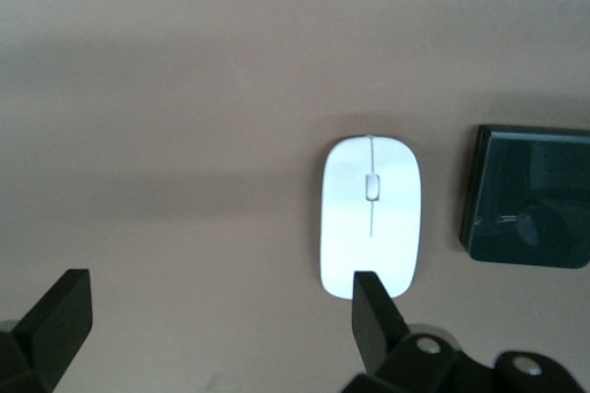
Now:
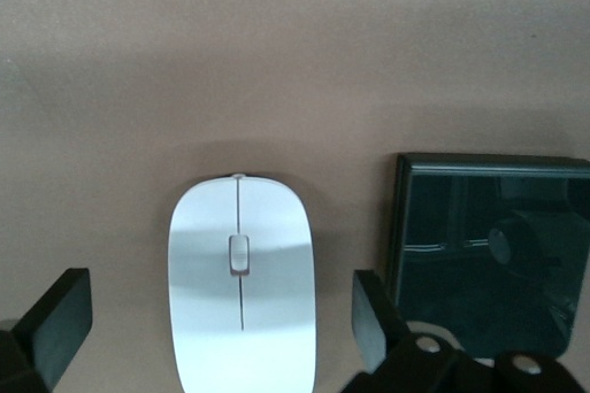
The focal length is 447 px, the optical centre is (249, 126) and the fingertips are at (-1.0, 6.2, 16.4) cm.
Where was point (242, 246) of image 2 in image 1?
[374, 182]
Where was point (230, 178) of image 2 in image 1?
[364, 137]
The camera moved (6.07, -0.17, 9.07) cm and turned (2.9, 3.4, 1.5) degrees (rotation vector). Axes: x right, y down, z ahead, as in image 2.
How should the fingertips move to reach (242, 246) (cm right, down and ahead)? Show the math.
In image 1: (374, 182)
Lens distortion: small
Without the rotation = (374, 182) rotated by (-2.9, -3.4, -1.5) degrees = (348, 201)
Parallax in x = 348 - 242 = 106 px
Pixels from centre = 348 - 249 = 99 px
Depth = (focal length * move right - pixels from centre * move ahead) / parallax = (447 * 6.07 - 99 * 9.07) / 106 = (2713.29 - 897.93) / 106 = 1815.36 / 106 = 17.1 cm
Right of the camera = (x - centre x) * depth / focal length = (242 - 249) * 17.1 / 447 = -0.3 cm
Down from the camera = (y - centre y) * depth / focal length = (246 - 126) * 17.1 / 447 = 4.6 cm
From the fingertips = (right, down, depth) - fingertips = (-0.3, 4.6, 17.1) - (-1.0, 6.2, 16.4) = (0.7, -1.6, 0.7) cm
Between the fingers? maybe
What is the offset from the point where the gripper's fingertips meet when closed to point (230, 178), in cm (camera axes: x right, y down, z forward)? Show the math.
In image 1: (364, 137)
Lens distortion: small
Without the rotation = (364, 137) rotated by (-2.9, -3.4, -1.5) degrees = (337, 157)
Parallax in x = 337 - 230 = 107 px
Pixels from centre = 337 - 249 = 88 px
Depth = (focal length * move right - pixels from centre * move ahead) / parallax = (447 * 6.07 - 88 * 9.07) / 107 = (2713.29 - 798.16) / 107 = 1915.13 / 107 = 17.9 cm
Right of the camera = (x - centre x) * depth / focal length = (230 - 249) * 17.9 / 447 = -0.8 cm
Down from the camera = (y - centre y) * depth / focal length = (178 - 126) * 17.9 / 447 = 2.1 cm
From the fingertips = (right, down, depth) - fingertips = (-0.8, 2.1, 17.9) - (-1.0, 6.2, 16.4) = (0.2, -4.1, 1.5) cm
Between the fingers? no
